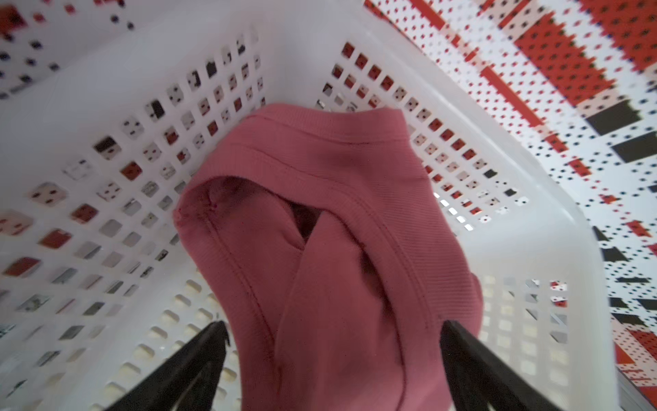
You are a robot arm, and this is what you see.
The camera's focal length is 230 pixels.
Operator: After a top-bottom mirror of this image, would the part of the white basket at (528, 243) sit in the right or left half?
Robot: right
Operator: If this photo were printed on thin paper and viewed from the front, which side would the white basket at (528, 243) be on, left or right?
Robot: right
